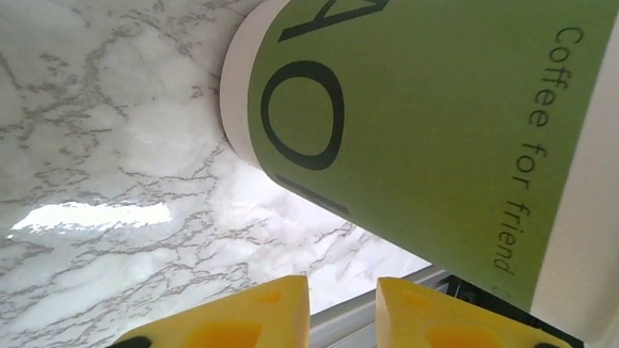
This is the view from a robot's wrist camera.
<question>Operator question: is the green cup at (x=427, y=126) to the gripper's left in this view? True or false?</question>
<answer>false</answer>
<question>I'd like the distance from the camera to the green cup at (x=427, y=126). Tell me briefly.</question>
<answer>From the lens, the green cup at (x=427, y=126) is about 7.8 cm away.</answer>
